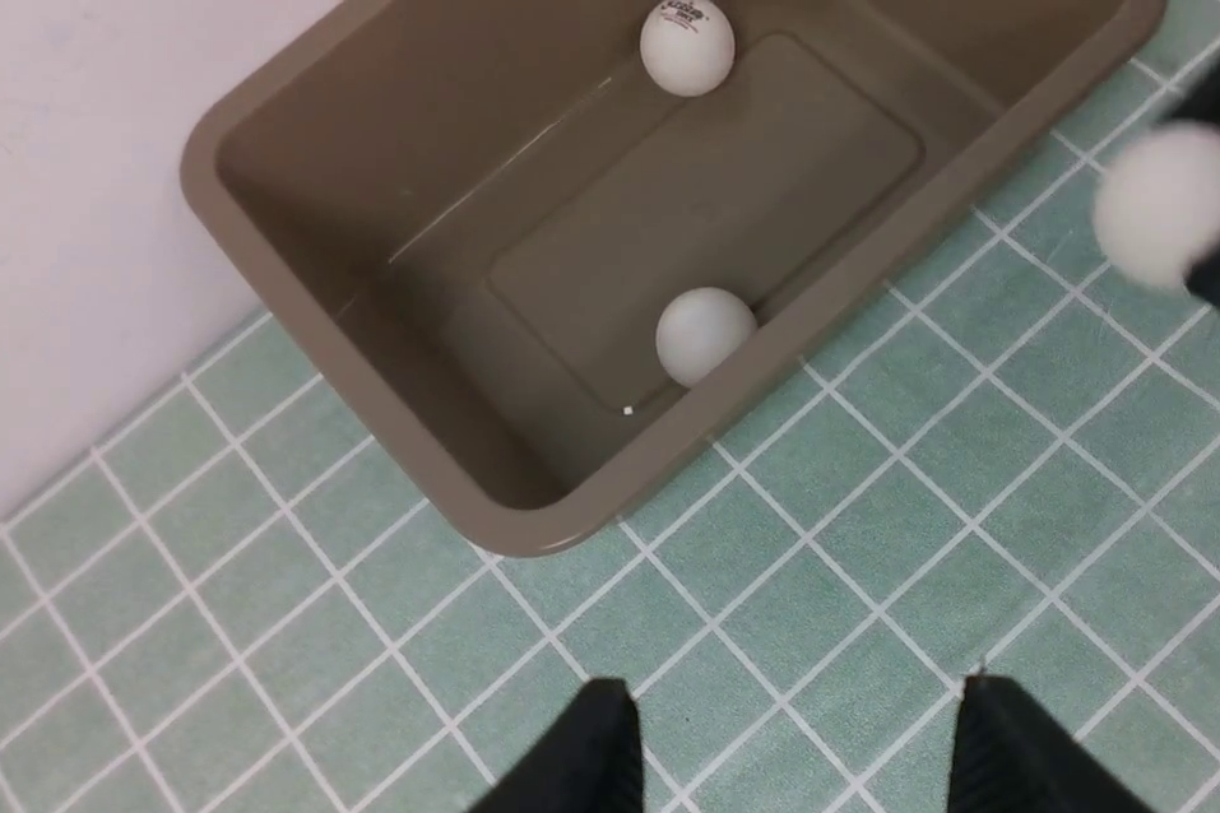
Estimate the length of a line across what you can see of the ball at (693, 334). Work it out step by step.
Physical span ≈ 3.8 cm
Endpoints: (660, 364), (735, 297)
Span in the image = √((735 − 660)² + (364 − 297)²) = 101 px
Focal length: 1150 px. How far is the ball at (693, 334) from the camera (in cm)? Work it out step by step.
Distance = focal length × physical span / span in the image = 1150 × 3.8 / 101 = 43.3 cm
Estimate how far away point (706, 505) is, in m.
0.438
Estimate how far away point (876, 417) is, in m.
0.440
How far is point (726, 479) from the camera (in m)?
0.440
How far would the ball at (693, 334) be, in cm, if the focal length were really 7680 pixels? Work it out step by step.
Distance = focal length × physical span / span in the image = 7680 × 3.8 / 101 = 289.0 cm
